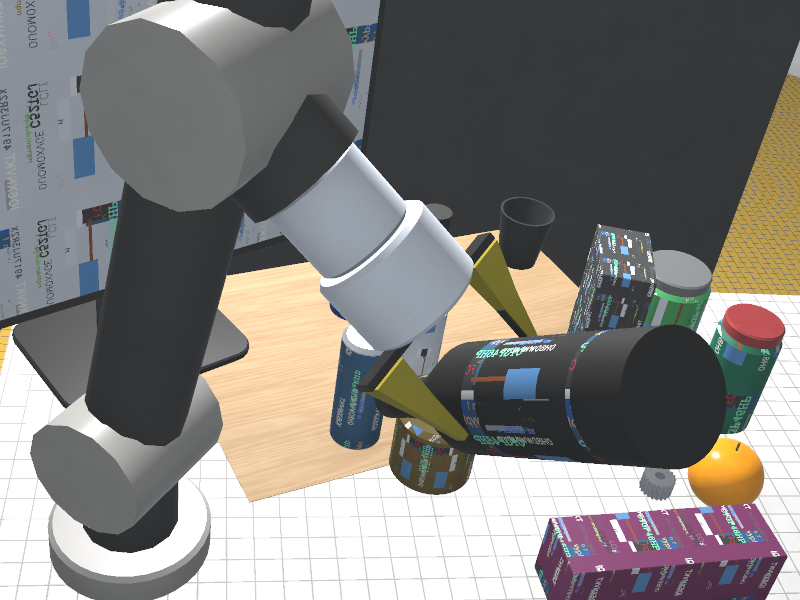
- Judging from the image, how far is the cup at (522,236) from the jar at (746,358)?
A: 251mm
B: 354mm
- B: 354mm
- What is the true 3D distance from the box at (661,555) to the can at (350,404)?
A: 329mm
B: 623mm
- A: 329mm
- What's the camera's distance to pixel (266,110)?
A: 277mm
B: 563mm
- B: 563mm
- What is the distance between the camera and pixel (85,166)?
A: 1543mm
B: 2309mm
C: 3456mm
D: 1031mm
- D: 1031mm
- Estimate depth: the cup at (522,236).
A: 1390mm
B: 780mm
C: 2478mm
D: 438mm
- A: 1390mm
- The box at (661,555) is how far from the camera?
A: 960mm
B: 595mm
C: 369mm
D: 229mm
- A: 960mm
